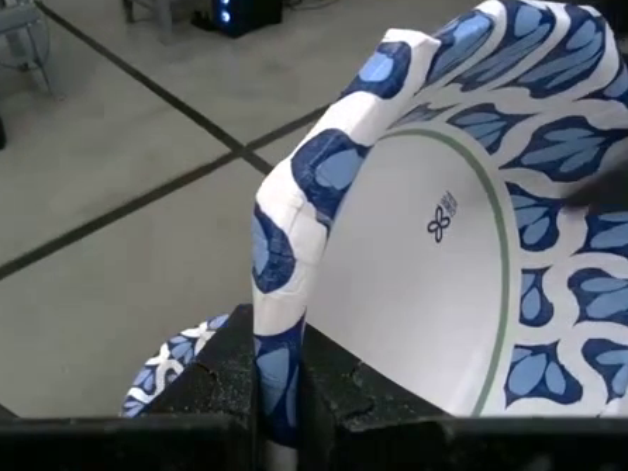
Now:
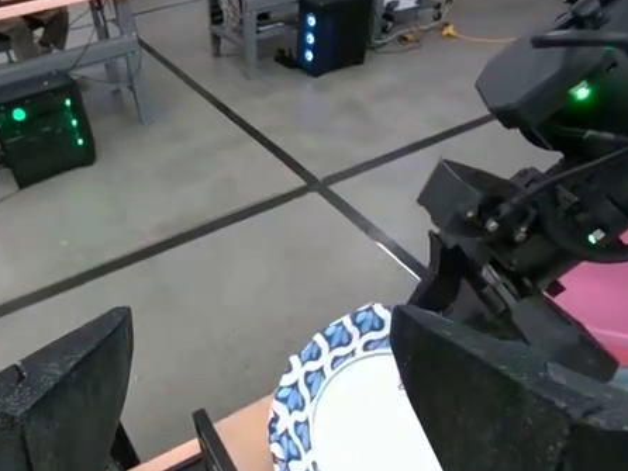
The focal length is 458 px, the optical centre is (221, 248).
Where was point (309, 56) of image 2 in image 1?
[225, 17]
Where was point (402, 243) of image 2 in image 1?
hidden
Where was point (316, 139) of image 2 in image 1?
[238, 104]
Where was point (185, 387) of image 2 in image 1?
[121, 373]
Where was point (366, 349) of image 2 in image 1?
hidden
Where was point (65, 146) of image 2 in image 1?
out of view
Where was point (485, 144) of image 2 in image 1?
hidden
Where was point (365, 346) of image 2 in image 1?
hidden
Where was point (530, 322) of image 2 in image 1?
hidden
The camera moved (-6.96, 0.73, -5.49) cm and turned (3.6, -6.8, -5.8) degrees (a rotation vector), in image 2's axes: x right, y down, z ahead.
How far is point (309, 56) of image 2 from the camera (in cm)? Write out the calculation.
Match in image 1: (225, 17)
Lens distortion: small
Without the rotation = (225, 17) rotated by (-3.6, 6.8, 5.8) degrees = (300, 54)
Shift in x = 300 − 309 = -9 px, too small to triangulate
Depth ≈ 321.6 cm
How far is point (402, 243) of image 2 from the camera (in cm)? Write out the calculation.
Match in image 1: hidden, so can't triangulate
Depth ≈ 197.4 cm
